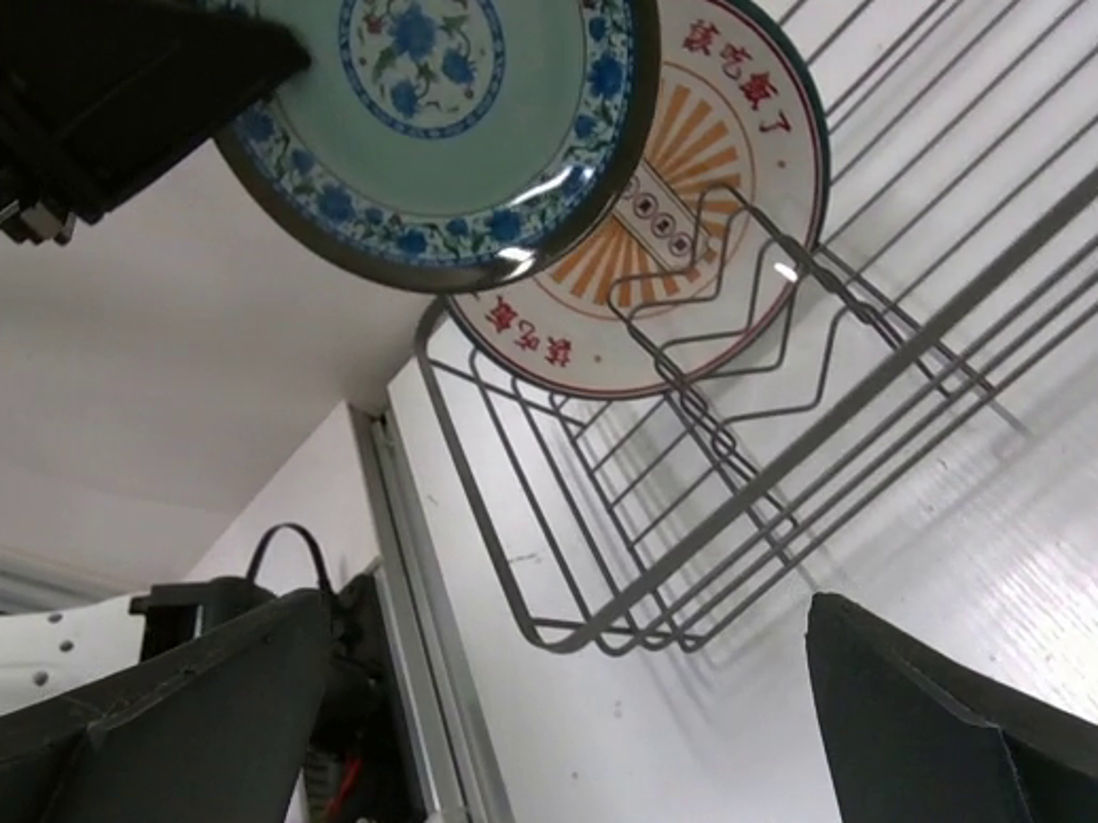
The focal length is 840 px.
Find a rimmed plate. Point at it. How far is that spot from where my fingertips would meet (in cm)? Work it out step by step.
Where the fingertips would meet: at (564, 609), depth ≈ 14.9 cm
Rimmed plate: at (740, 111), depth ≈ 38.9 cm
Forward = object depth − fingertip depth = 38.9 − 14.9 = 24.0 cm
Right of the fingertips ≈ 7.3 cm
Down from the fingertips ≈ -20.3 cm
Distance = √(forward² + right² + down²) = √(24.0² + 7.3² + (-20.3)²) = 32.3 cm
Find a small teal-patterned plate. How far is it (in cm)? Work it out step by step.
Position in the image: (454, 143)
Opposite edges: (219, 146), (643, 146)
Apparent span = 643 − 219 = 424 px
Real span ≈ 14.3 cm
Depth = focal length × real span / apparent span = 840 × 14.3 / 424 = 28.3 cm
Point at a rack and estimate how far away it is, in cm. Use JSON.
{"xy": [1041, 158], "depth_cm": 38.4}
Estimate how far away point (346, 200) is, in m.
0.287
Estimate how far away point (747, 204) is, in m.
0.412
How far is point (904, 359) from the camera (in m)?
0.265
